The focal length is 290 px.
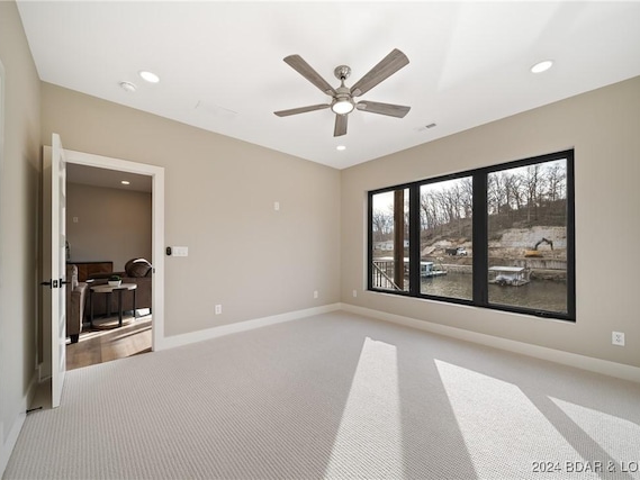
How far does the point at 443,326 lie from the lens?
380 cm

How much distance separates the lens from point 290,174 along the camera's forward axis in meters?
4.68

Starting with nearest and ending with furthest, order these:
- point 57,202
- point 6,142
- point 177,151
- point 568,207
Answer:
1. point 6,142
2. point 57,202
3. point 568,207
4. point 177,151

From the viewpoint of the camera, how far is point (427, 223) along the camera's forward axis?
13.9 feet

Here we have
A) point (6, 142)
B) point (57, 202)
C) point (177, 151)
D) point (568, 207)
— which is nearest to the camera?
point (6, 142)

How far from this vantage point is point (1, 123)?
1.69 metres

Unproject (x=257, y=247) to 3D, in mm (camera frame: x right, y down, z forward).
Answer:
(-908, 114, 4270)

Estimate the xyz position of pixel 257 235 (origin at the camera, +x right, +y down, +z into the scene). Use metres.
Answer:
(-0.91, -0.07, 4.27)

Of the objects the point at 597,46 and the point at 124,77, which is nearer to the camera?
the point at 597,46

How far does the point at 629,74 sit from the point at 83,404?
5.18m

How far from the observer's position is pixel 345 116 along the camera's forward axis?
2.61 m

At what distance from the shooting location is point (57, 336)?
2.25m

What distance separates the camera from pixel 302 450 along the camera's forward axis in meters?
1.68

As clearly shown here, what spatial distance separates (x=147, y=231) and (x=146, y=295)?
3.46 m

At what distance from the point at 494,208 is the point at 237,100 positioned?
3.20m

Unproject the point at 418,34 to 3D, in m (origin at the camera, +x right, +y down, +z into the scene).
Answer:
(0.71, -1.46, 2.02)

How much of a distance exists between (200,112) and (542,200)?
3931mm

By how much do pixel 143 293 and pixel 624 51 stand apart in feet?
21.3

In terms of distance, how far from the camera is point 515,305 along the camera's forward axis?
326 cm

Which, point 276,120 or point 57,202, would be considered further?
point 276,120

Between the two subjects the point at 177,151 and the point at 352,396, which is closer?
the point at 352,396

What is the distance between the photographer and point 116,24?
204 centimetres

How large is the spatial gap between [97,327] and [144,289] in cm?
85
